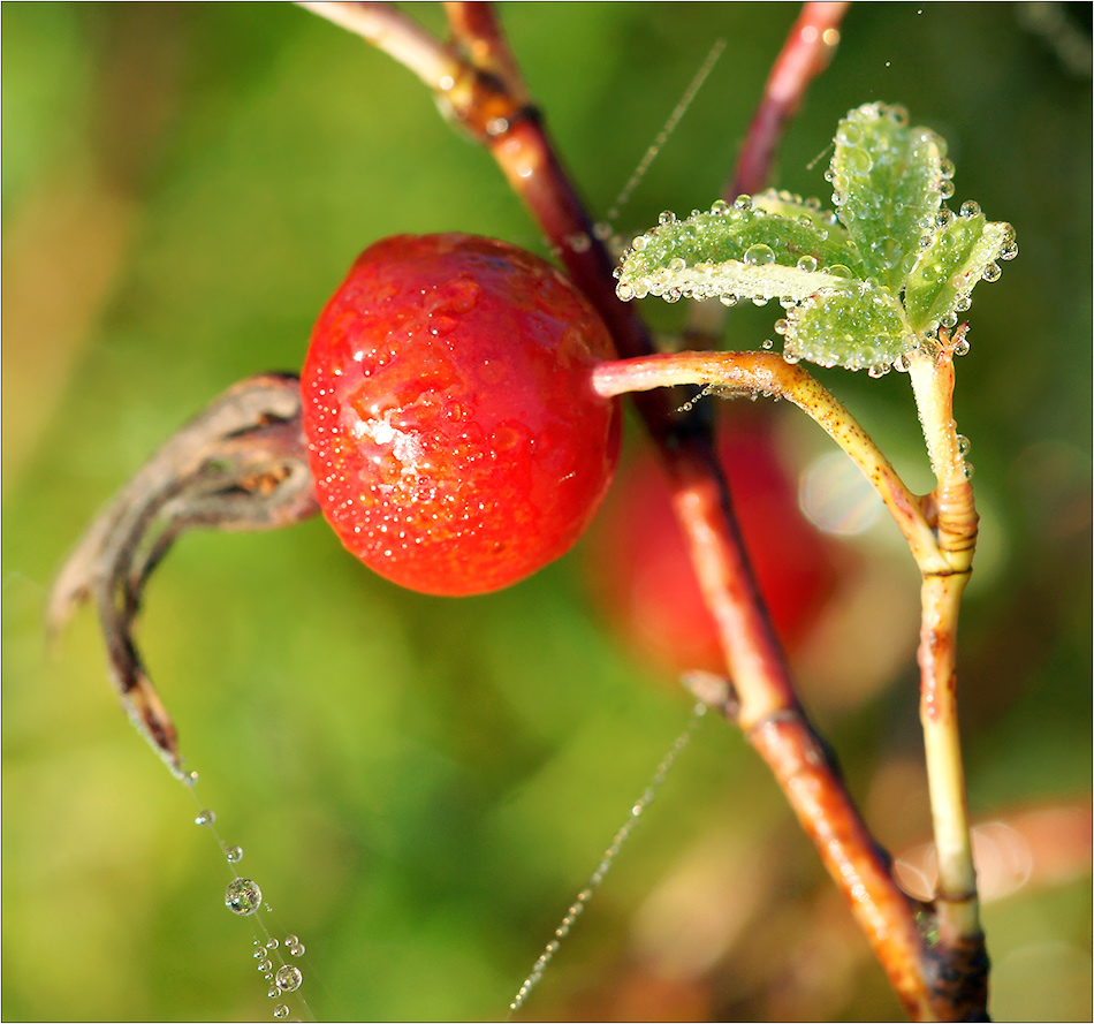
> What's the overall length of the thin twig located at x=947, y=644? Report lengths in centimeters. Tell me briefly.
The length of the thin twig located at x=947, y=644 is about 2.1 centimeters.
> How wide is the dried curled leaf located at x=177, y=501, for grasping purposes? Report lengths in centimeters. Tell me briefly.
To fit around the dried curled leaf located at x=177, y=501, the fingers should spread 0.7 centimeters.
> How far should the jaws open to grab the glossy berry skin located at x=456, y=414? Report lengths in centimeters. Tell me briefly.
Width-wise, the glossy berry skin located at x=456, y=414 comes in at 1.3 centimeters.
